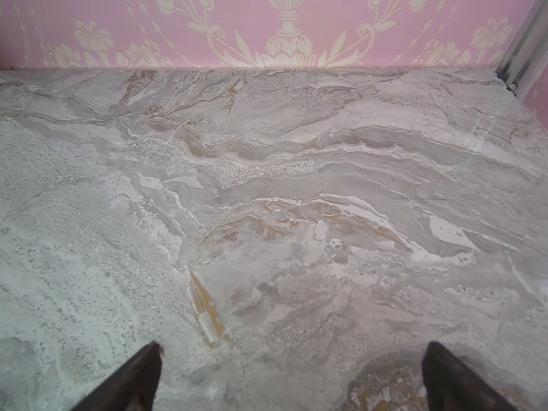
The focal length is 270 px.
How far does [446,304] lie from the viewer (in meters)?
0.173

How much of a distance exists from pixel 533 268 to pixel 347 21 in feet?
1.095

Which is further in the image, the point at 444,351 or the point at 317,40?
the point at 317,40

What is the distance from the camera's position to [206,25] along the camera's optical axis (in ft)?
1.222

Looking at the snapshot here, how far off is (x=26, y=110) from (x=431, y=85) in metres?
0.497

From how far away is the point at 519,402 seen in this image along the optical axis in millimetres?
140

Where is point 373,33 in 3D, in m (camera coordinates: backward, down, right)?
(-0.364, -0.221, 0.138)

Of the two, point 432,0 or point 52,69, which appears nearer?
point 432,0

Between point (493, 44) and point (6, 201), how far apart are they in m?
0.593

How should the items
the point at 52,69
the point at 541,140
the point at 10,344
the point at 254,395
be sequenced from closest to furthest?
the point at 254,395 → the point at 10,344 → the point at 541,140 → the point at 52,69

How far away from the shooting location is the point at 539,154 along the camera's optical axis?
9.97 inches

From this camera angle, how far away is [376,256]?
19.7cm

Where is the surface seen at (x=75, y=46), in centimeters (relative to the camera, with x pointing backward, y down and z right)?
(-40.7, -21.6, -28.7)

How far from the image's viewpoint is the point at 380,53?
38.1 cm

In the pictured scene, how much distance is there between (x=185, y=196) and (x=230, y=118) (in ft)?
0.367

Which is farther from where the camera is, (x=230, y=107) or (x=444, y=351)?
(x=230, y=107)

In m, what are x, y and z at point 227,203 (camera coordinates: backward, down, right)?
(-0.235, -0.002, -0.040)

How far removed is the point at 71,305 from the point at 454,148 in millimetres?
348

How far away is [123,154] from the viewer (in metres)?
0.281

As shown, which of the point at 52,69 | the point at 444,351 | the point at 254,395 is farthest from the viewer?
the point at 52,69

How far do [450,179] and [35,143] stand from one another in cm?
41.9

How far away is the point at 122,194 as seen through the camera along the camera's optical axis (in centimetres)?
24.8

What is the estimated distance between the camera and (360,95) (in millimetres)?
327
